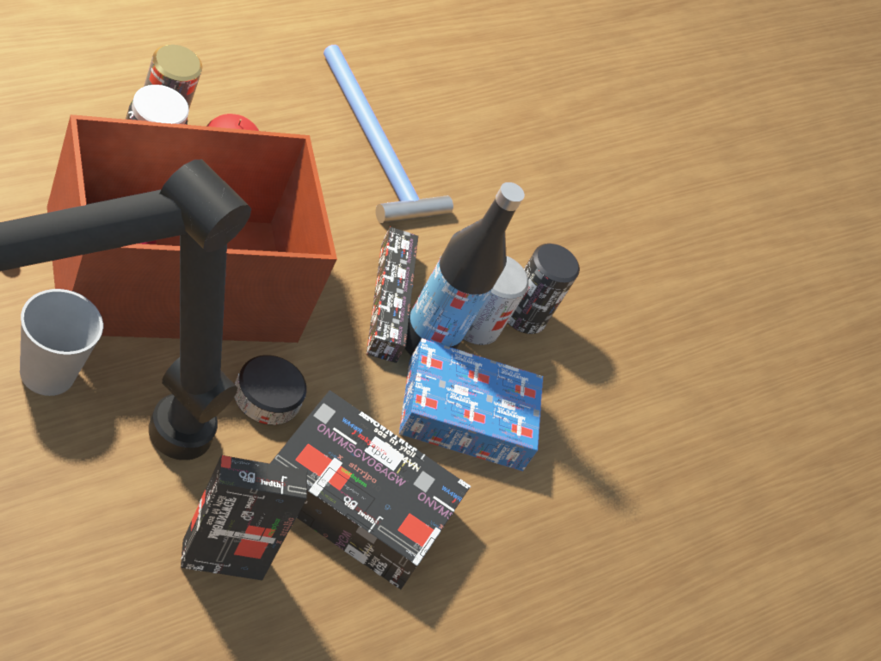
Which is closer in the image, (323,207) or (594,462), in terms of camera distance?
(323,207)

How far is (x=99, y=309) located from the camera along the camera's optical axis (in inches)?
77.32

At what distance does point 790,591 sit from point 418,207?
715 millimetres

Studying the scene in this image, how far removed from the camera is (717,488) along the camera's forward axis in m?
2.20

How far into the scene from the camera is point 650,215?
8.162ft

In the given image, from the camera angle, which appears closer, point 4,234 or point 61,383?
point 4,234

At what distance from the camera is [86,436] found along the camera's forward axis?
6.281ft

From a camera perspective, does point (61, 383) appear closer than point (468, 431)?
Yes

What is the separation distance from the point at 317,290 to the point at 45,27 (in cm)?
60.2

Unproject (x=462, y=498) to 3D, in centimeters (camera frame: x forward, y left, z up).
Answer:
(197.2, -2.6, -20.0)

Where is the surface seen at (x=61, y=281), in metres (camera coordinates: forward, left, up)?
(1.988, 0.454, 0.059)

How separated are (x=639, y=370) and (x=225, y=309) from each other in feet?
1.98

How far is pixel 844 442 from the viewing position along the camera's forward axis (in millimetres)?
2338

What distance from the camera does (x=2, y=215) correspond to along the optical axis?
206.6 centimetres

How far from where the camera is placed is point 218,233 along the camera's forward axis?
151.2 centimetres

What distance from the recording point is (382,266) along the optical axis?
2.20 metres

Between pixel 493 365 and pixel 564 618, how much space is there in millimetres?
340
